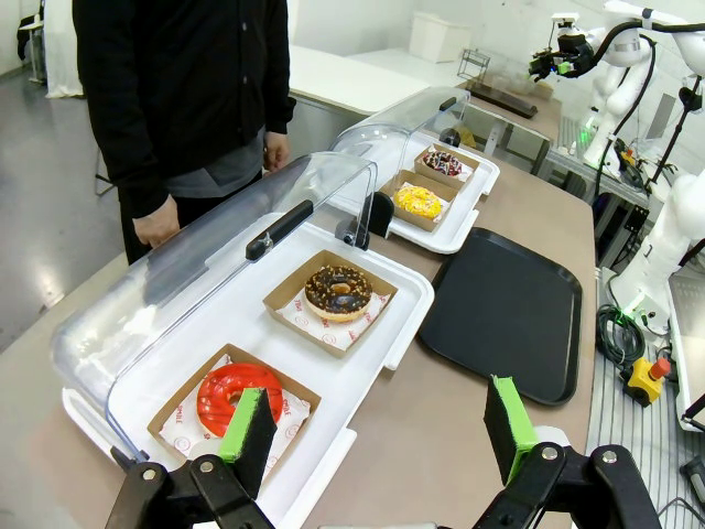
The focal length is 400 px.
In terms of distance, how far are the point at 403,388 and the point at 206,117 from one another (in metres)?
0.559

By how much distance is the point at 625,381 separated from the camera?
0.716m

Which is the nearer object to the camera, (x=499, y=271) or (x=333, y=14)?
(x=499, y=271)

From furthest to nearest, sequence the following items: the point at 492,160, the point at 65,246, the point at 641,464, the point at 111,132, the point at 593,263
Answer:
the point at 65,246, the point at 492,160, the point at 593,263, the point at 641,464, the point at 111,132

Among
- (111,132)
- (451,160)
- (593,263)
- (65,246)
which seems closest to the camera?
(111,132)

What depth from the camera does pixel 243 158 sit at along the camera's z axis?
0.795 m

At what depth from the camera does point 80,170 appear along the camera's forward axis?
209.9 centimetres

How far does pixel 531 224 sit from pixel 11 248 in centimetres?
226.3

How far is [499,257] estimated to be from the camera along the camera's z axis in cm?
72.0

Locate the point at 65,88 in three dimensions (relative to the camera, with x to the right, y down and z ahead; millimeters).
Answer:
(-2791, -1769, 2880)

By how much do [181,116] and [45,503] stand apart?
2.030 ft

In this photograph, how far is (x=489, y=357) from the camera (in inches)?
21.28

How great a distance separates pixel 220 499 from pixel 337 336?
0.431m

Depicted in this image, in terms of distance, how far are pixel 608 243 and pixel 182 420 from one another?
8.126ft

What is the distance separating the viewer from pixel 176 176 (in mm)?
698

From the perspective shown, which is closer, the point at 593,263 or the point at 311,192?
the point at 311,192

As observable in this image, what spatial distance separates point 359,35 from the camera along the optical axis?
6.562 feet

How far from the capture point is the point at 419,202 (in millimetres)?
737

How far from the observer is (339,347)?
0.500m

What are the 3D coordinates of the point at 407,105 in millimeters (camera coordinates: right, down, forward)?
(119, -358, 812)

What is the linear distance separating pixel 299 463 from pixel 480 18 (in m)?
3.129

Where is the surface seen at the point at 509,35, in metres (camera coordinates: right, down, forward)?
(1.176, -1.753, 2.467)

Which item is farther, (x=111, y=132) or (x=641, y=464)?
(x=641, y=464)
